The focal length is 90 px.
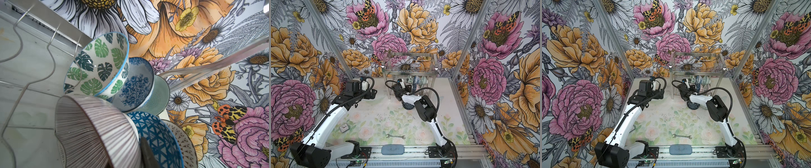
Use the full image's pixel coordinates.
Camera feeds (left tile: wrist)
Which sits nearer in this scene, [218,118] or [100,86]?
[100,86]

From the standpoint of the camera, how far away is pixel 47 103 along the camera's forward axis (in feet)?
0.498

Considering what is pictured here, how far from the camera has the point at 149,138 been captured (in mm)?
155

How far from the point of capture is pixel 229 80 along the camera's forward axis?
0.449 metres

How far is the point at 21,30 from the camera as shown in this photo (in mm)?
162

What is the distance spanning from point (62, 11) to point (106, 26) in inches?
3.80

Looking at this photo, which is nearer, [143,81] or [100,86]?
[100,86]

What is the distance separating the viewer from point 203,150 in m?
0.451

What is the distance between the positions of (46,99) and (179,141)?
246 millimetres

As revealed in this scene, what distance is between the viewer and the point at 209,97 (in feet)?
1.585

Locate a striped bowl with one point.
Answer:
[90,131]

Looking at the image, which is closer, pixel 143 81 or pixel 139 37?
pixel 143 81

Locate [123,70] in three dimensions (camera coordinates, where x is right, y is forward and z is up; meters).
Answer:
(-0.011, 0.120, 0.022)

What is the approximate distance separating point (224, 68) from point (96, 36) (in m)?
0.601

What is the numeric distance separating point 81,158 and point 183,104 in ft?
1.903

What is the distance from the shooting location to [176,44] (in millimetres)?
342

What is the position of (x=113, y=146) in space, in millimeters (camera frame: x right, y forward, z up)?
(-10, 54, -31)

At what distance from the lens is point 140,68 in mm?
215
